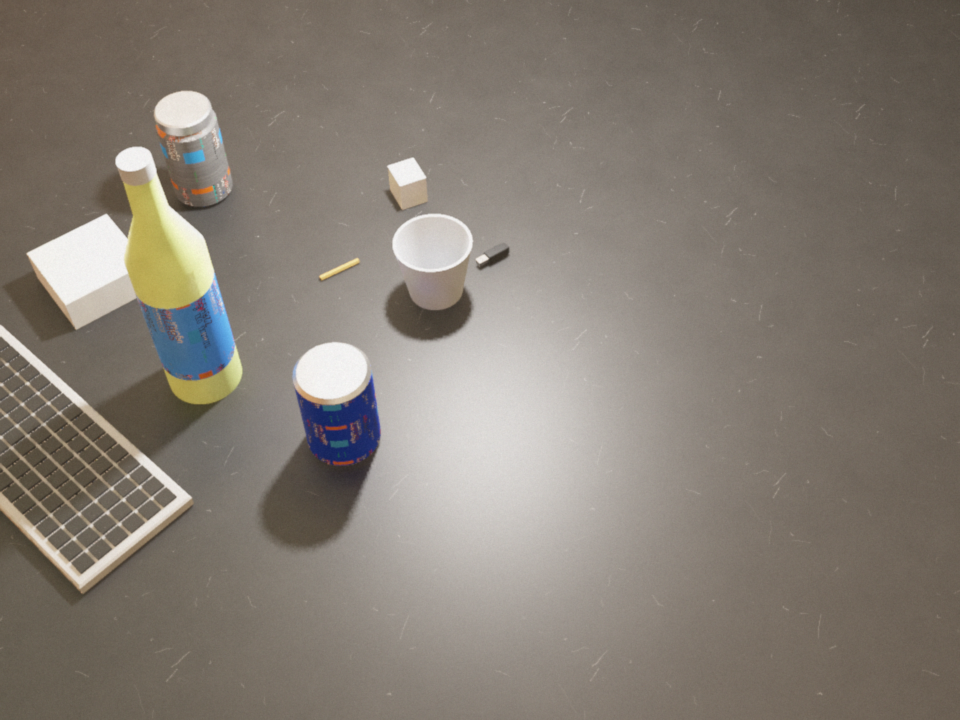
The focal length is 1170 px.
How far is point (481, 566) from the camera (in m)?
1.086
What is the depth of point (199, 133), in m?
1.312
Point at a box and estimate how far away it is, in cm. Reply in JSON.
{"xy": [85, 271], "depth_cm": 127.4}
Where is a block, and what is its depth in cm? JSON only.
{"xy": [407, 183], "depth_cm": 135.4}
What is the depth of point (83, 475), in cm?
113.8
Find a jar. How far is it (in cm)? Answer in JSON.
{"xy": [193, 148], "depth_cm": 131.8}
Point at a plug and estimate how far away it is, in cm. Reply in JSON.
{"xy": [493, 254], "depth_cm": 131.7}
